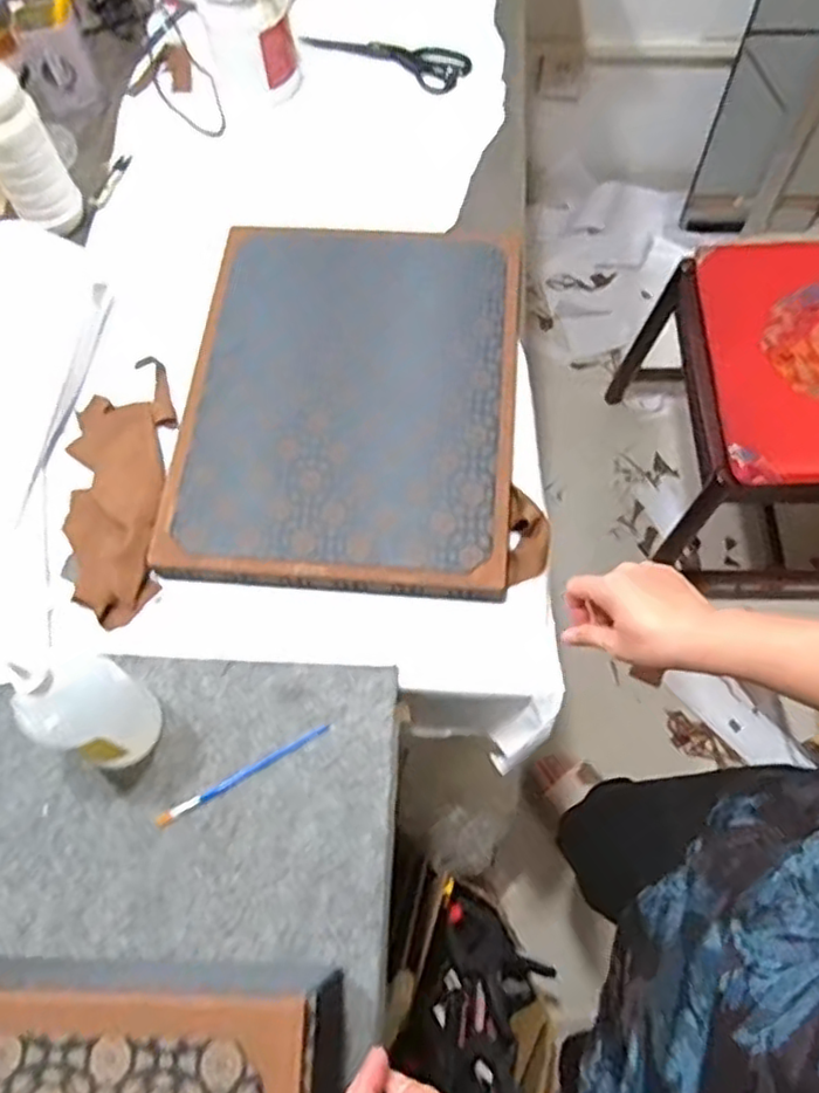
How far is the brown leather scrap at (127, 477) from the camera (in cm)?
81.4
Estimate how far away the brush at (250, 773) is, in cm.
68.4
